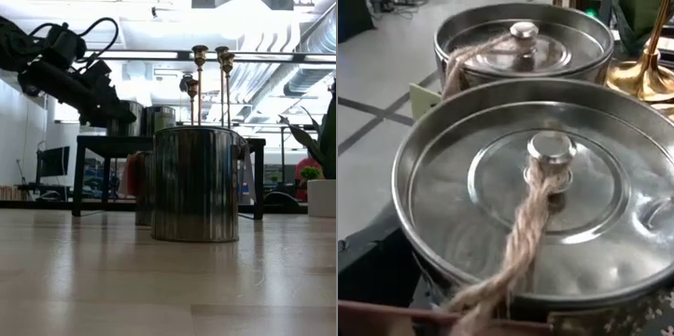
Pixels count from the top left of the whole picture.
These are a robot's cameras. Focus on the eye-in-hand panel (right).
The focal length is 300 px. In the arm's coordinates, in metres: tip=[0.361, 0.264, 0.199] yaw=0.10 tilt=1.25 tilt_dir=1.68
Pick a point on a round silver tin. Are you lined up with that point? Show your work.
Round silver tin: at (549, 201)
Where the gripper would land if lowered vertically: (546, 223)
Error right in the picture: about 0.000 m
Error up in the picture: about -0.010 m (measured parallel to the ground, though from here the point appears above the landing spot)
Picture right, in the arm's axes = (cos(yaw), sin(yaw)) = (cos(0.10), sin(0.10)) = (0.995, 0.100)
Picture up, in the arm's axes = (-sin(yaw), cos(yaw)) = (-0.100, 0.995)
Move = error right * picture right + error up * picture up = 0.000 * (0.995, 0.100) + (-0.010) * (-0.100, 0.995) = (0.001, -0.010) m
New position = tip + move = (0.361, 0.264) + (0.001, -0.010) = (0.362, 0.254) m
Length of the move = sqrt(0.001^2 + (-0.010)^2) = 0.010 m
Lined up (within 0.02 m)? 0.010 < 0.02, so yes
